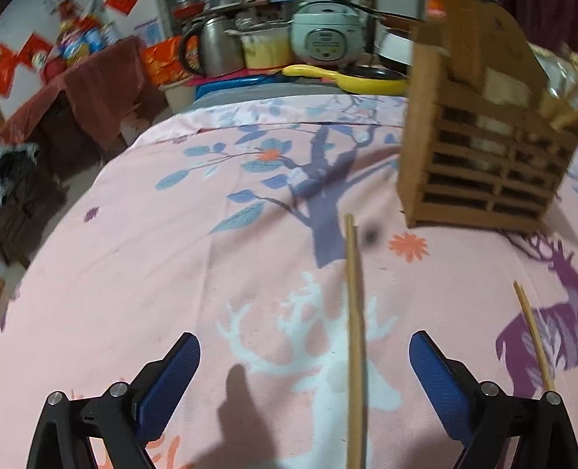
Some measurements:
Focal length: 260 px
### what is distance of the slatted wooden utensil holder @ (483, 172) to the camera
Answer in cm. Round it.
15 cm

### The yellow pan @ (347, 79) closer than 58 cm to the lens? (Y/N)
Y

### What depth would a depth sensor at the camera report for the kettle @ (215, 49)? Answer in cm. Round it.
66 cm

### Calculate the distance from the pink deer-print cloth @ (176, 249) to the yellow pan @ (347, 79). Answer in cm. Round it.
47 cm

